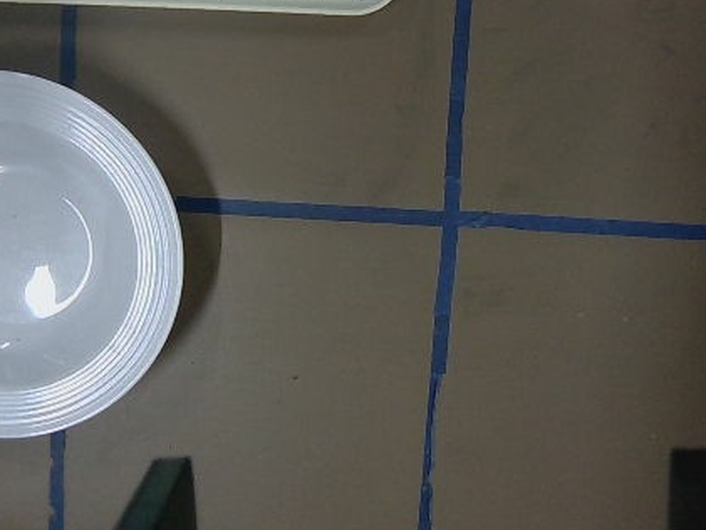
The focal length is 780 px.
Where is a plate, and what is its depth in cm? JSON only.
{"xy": [5, 240], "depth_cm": 49.0}
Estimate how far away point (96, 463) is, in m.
0.514
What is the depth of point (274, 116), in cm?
49.0
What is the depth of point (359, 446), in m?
0.514
